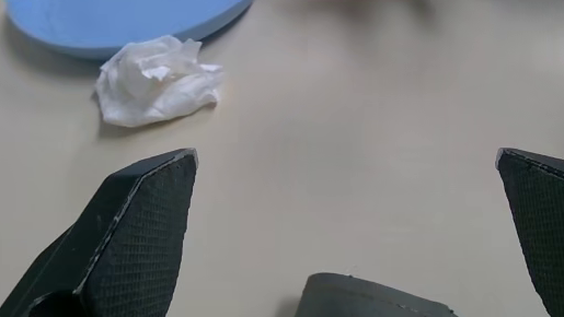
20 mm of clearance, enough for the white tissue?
no
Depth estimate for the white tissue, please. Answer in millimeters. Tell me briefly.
Looking through the camera, the white tissue is about 240 mm away.
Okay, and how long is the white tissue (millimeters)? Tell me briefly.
The real-world length of the white tissue comes to approximately 75 mm.
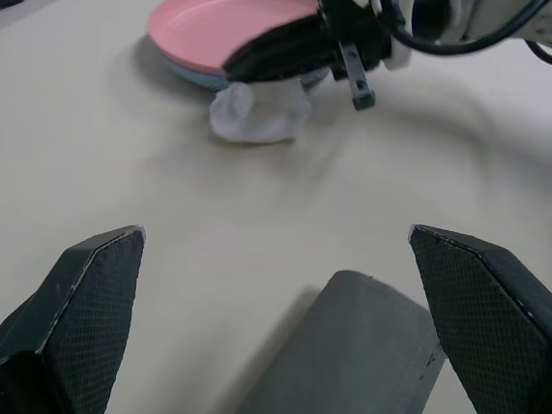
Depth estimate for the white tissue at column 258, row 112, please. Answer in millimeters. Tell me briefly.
Looking through the camera, the white tissue at column 258, row 112 is about 282 mm away.
